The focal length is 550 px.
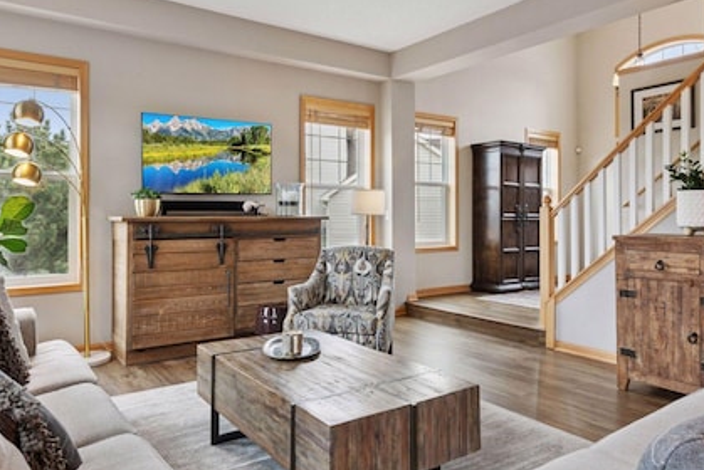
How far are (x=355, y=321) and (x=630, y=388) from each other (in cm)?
186

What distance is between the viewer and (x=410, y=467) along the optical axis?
2.02 meters

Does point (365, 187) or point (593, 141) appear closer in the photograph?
point (365, 187)

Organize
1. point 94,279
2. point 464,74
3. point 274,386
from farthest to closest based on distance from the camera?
point 464,74 → point 94,279 → point 274,386

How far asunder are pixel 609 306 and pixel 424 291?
2.62m

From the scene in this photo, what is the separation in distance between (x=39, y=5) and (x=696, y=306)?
4816mm

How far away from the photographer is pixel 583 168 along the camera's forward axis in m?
8.12

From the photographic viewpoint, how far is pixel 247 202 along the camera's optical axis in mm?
5121

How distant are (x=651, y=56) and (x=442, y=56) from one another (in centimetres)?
355

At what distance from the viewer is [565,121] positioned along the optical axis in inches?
316

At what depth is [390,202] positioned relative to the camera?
19.7ft

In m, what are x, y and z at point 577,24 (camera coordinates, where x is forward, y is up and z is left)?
(4.20, 1.64, -1.75)

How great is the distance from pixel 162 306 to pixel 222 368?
6.17 ft

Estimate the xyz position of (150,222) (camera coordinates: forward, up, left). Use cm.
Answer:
(419, 10, 155)

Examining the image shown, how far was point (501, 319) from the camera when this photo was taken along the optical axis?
516 centimetres

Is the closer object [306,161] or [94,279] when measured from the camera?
[94,279]

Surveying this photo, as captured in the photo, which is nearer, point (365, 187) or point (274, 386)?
point (274, 386)

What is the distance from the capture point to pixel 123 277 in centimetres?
422

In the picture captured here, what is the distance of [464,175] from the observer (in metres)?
7.01

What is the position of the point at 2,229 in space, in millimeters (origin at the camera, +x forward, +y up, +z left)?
(3399, 39, 2185)

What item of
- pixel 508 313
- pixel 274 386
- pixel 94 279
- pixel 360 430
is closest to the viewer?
pixel 360 430

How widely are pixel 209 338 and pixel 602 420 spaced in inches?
116

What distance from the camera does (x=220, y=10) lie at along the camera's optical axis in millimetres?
4662
